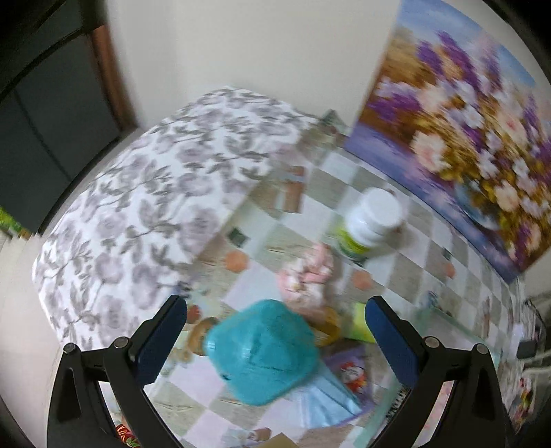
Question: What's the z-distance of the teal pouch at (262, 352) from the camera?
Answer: It's about 14.8 centimetres away.

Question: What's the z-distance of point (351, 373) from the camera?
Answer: It's about 20.0 centimetres away.

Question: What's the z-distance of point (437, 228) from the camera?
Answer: It's about 32.0 centimetres away.

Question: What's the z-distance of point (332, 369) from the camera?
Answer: It's about 20.4 centimetres away.

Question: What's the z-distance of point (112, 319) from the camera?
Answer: It's about 21.4 centimetres away.

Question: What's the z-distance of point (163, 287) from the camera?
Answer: It's about 24.3 centimetres away.

